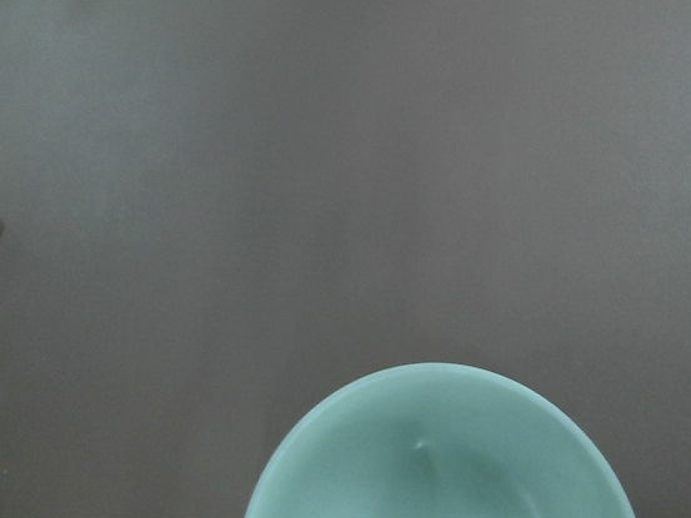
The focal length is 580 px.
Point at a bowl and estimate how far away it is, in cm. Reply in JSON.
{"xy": [376, 473], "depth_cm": 23.4}
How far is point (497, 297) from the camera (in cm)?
27.0
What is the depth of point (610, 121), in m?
0.292
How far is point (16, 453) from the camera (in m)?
0.292
